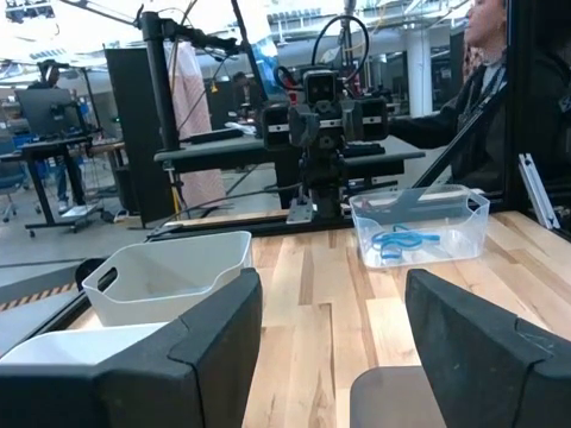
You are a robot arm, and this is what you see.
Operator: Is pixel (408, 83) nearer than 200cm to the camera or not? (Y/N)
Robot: N.
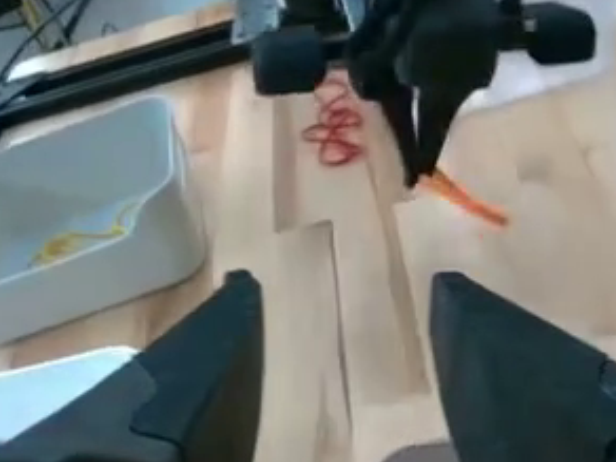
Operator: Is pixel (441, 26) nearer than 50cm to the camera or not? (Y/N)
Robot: Y.
